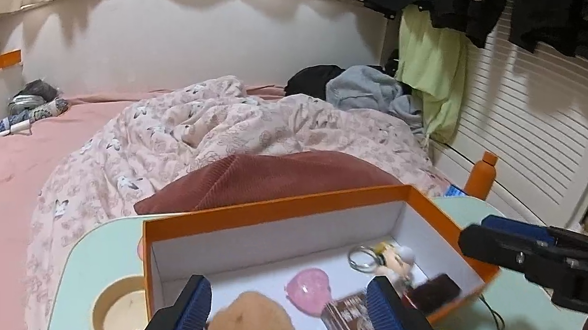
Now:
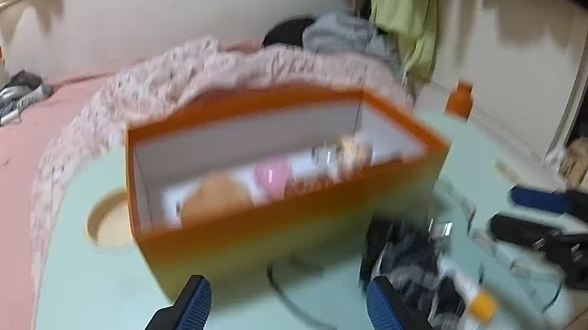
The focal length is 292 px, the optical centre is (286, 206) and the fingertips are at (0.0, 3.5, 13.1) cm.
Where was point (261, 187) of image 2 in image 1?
[298, 309]
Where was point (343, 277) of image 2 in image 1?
out of view
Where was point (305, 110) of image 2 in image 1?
[343, 209]
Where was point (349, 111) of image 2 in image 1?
[390, 210]
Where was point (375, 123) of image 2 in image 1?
[417, 227]
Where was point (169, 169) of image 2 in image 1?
[190, 267]
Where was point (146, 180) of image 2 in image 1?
[164, 279]
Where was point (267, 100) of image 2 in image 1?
[303, 199]
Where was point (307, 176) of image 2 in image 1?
[346, 298]
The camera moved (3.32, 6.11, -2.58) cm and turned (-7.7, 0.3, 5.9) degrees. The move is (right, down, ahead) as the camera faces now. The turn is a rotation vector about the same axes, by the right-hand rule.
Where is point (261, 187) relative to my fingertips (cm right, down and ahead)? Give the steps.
In image 1: (298, 309)
Lens distortion: small
Corrected for the turn = (298, 309) rotated by (7.7, -0.3, -5.9) degrees = (304, 265)
Parallax in y = 265 − 187 = 78 px
Pixels from centre = 265 − 206 = 59 px
Depth = (focal length × move down − pixels from centre × move ahead) ÷ parallax = (292 × 6.11 − 59 × (-2.58)) ÷ 78 = (1784.12 − (-152.22)) ÷ 78 = 1936.34 ÷ 78 = 24.8 cm
Right of the camera = (x − centre x) × depth ÷ focal length = (261 − 286) × 24.8 ÷ 292 = -2.1 cm
Down from the camera = (y − centre y) × depth ÷ focal length = (187 − 206) × 24.8 ÷ 292 = -1.6 cm
Offset = (right, down, depth) − fingertips = (-2.1, -1.6, 24.8) − (0.0, 3.5, 13.1) = (-2.1, -5.1, 11.7) cm
Would closing now pinch that exact spot? no
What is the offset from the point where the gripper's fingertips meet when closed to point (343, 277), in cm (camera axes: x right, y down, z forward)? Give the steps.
In image 1: out of view, so can't triangulate
Estimated depth ≈ 19.8 cm
Right of the camera ≈ 4.0 cm
Down from the camera ≈ 5.0 cm
Offset = (right, down, depth) − fingertips = (4.0, 5.0, 19.8) − (0.0, 3.5, 13.1) = (4.0, 1.5, 6.7) cm
Would closing now pinch that exact spot? no
